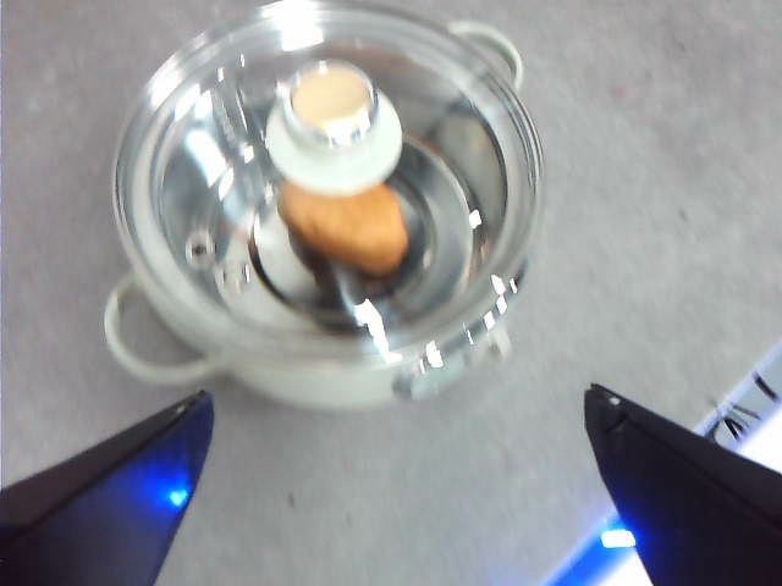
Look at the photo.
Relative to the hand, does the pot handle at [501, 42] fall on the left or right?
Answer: Right.
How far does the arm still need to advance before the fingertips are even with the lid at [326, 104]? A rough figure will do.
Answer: 17 cm.
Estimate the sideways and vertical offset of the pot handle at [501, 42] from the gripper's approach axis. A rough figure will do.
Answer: Right 7 cm and up 10 cm.
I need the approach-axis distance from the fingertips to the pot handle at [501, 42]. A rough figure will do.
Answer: 30 cm.
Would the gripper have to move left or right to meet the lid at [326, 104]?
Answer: Left.
